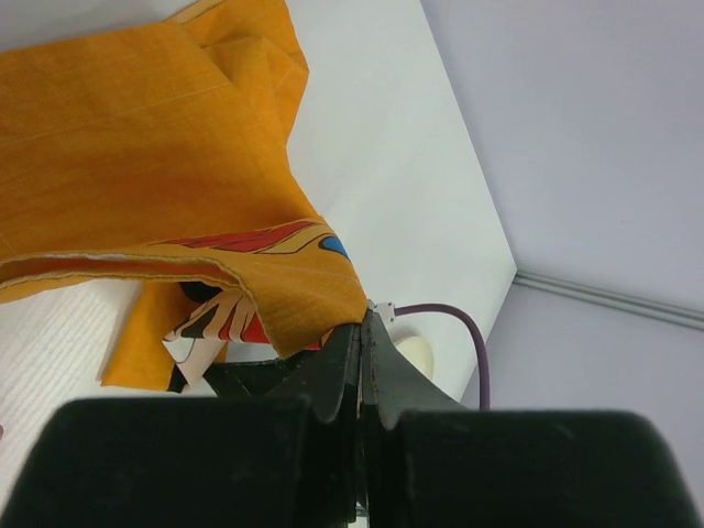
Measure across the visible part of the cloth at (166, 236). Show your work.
Physical span: about 27.8 cm
Edge pixels: (114, 32), (201, 373)
Apparent span = sqrt((201 - 114)^2 + (373 - 32)^2) = 352 px
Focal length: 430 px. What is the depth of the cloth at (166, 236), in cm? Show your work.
Distance = focal length * physical span / apparent span = 430 * 27.8 / 352 = 34.0 cm
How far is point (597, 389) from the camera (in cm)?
88.5
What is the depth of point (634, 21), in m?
0.450
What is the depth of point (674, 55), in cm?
46.0
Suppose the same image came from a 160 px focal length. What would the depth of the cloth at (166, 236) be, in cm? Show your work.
Distance = focal length * physical span / apparent span = 160 * 27.8 / 352 = 12.6 cm
